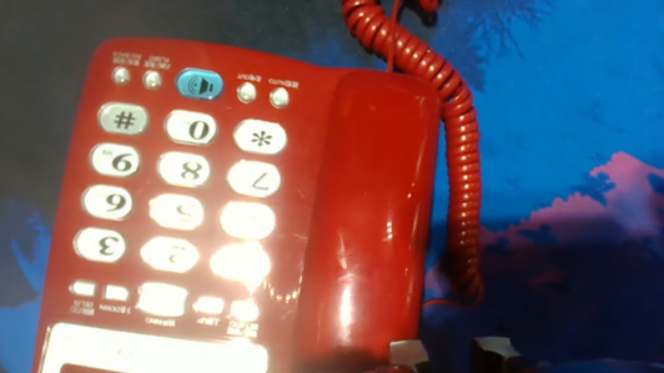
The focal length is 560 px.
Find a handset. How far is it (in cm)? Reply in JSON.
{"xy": [360, 301], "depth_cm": 22.4}
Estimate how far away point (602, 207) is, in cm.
27.5
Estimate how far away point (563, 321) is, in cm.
28.1
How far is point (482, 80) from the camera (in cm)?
27.1
